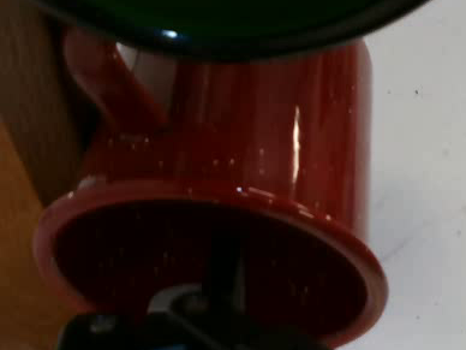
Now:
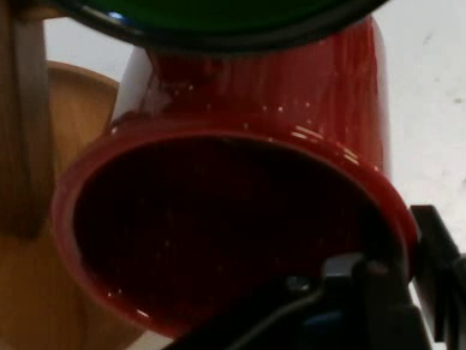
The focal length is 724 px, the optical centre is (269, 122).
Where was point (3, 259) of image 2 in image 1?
hidden
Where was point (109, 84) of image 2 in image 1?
hidden
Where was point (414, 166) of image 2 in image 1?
out of view
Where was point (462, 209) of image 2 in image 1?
out of view
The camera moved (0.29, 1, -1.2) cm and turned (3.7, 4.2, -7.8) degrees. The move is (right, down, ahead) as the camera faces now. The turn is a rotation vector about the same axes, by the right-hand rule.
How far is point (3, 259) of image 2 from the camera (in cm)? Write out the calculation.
Match in image 1: hidden, so can't triangulate
Depth ≈ 28.8 cm
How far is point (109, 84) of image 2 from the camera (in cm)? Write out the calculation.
Match in image 1: hidden, so can't triangulate
Depth ≈ 33.8 cm
